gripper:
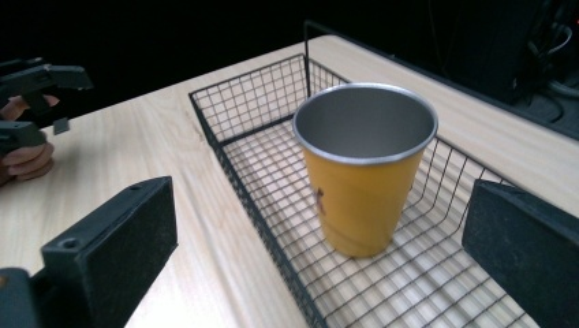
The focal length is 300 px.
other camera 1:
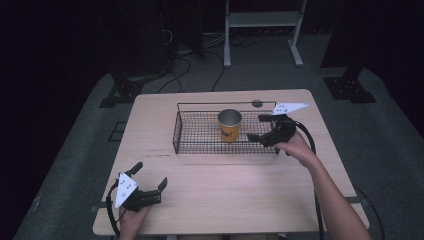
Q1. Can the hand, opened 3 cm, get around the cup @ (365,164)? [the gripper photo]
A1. No.

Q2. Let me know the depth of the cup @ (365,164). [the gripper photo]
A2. Around 15.1 cm.

